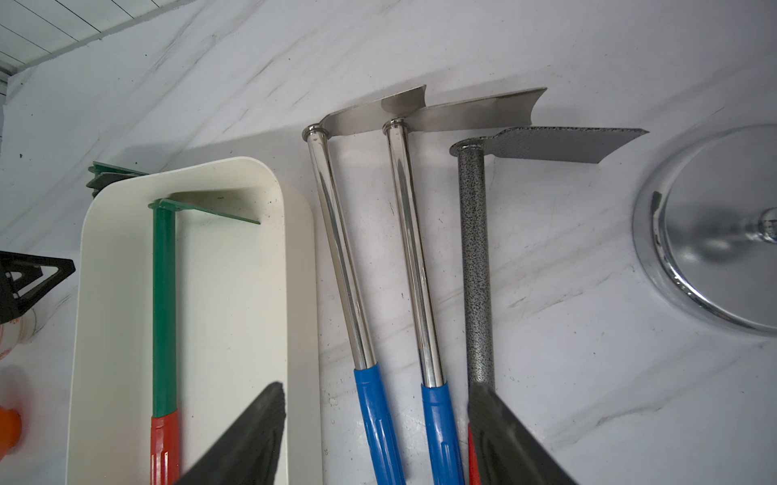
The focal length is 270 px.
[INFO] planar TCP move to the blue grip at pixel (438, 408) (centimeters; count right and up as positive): (5, -14)
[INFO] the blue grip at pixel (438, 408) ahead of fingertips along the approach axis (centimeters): 9
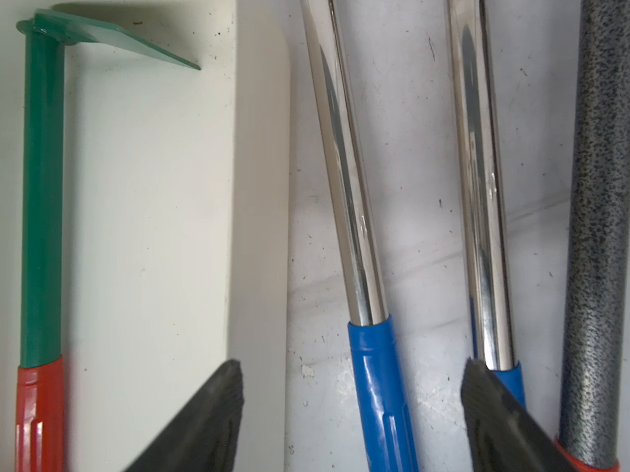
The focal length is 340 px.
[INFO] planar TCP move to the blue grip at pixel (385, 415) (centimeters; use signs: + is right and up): (2, -9)
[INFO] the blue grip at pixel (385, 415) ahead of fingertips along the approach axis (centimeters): 5
